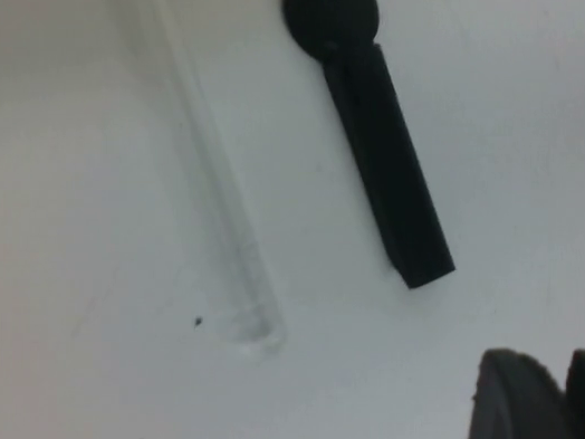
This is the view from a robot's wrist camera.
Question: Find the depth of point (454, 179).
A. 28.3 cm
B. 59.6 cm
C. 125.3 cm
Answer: A

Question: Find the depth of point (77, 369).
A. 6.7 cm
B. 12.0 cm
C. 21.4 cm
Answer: C

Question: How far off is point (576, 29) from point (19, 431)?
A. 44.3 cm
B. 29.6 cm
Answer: B

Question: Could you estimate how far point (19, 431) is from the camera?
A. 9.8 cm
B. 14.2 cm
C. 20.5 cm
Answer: C

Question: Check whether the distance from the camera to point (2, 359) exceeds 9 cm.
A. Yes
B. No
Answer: A

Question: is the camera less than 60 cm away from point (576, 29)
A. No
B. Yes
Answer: B

